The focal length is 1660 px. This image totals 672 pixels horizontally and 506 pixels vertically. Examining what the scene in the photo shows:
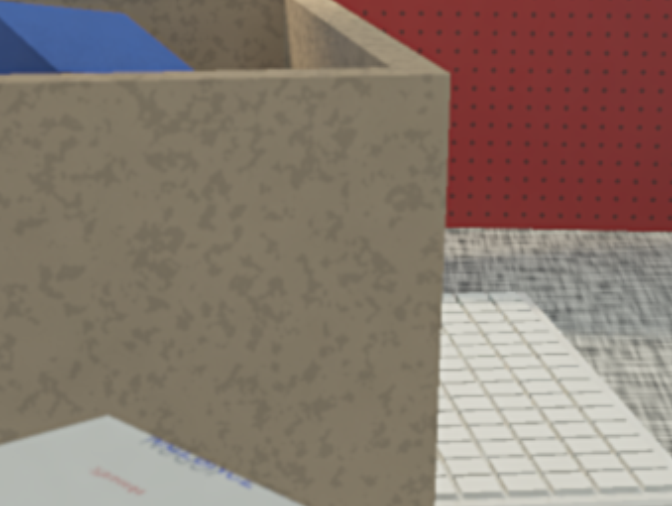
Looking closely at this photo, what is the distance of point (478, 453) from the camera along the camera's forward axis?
71.5 centimetres

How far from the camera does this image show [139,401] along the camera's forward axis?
422 mm

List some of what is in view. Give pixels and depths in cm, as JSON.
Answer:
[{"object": "keyboard", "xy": [542, 435], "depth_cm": 73.7}]

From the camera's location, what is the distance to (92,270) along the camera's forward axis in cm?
41.1

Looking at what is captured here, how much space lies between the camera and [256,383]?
1.400 feet

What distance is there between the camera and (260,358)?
42.5cm
